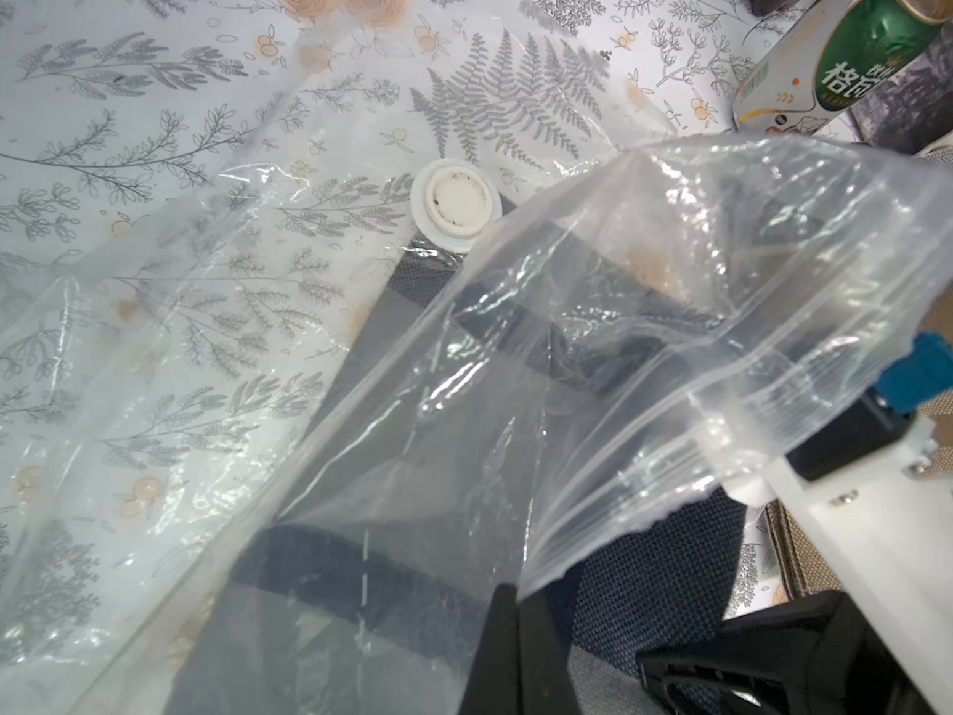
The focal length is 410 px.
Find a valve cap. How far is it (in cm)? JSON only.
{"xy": [455, 204], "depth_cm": 27.2}
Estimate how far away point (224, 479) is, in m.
0.223
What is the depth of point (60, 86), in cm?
22.8
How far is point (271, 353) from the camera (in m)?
0.237
